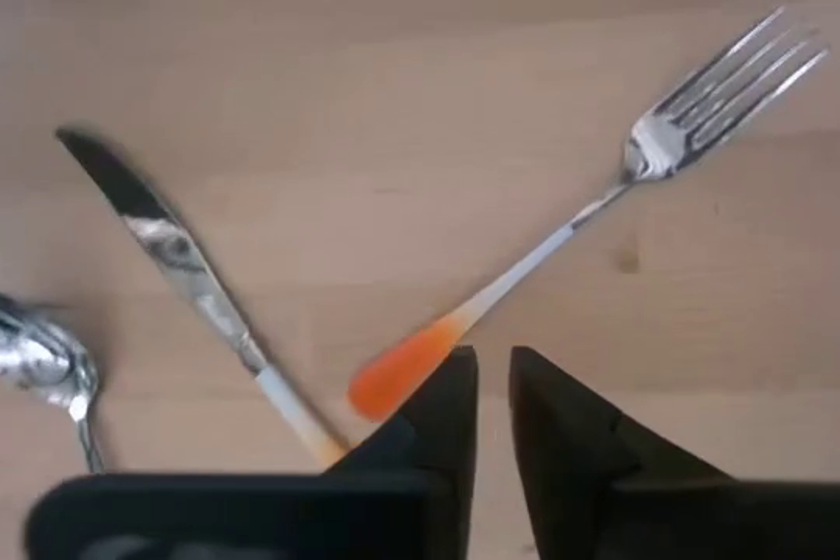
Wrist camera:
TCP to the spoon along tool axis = 7.8 cm
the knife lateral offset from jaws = Left 12.5 cm
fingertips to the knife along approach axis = 9.7 cm
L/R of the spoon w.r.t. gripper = Left
